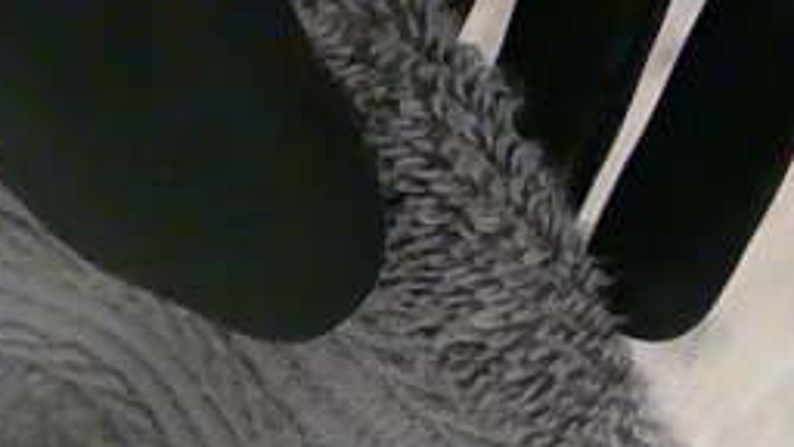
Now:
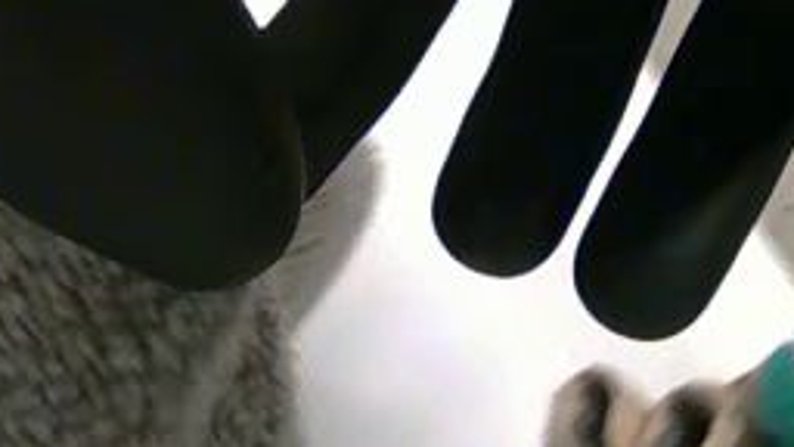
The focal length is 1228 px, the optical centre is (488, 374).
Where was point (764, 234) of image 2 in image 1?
out of view
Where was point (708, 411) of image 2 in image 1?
out of view
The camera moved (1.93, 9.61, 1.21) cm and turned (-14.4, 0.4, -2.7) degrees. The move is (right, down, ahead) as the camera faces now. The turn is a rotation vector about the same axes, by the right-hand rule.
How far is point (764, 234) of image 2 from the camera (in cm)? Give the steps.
Same point in image 1: out of view, so can't triangulate
Depth by eye ~ 62.2 cm
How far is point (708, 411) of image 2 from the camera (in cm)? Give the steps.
Same point in image 1: out of view, so can't triangulate
Depth by eye ~ 32.1 cm
